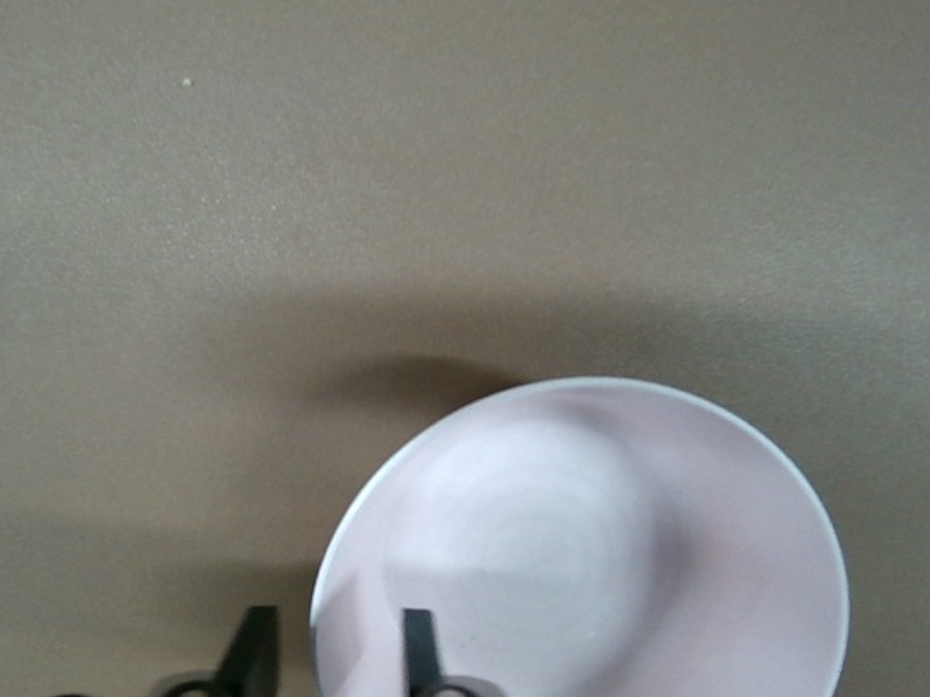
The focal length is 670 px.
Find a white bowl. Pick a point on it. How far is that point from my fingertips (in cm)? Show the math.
Where the fingertips would meet: pixel (338, 674), depth ~ 16.4 cm
White bowl: pixel (611, 547), depth ~ 19.2 cm
Ahead = object depth - fingertip depth = 19.2 - 16.4 = 2.8 cm
Right of the fingertips ~ 7.7 cm
Down from the fingertips ~ -2.6 cm
Total distance = sqrt(ahead**2 + right**2 + down**2) = sqrt(2.8**2 + 7.7**2 + (-2.6)**2) = 8.6 cm
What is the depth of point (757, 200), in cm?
17.6
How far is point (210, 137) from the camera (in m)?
0.172
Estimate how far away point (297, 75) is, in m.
0.169
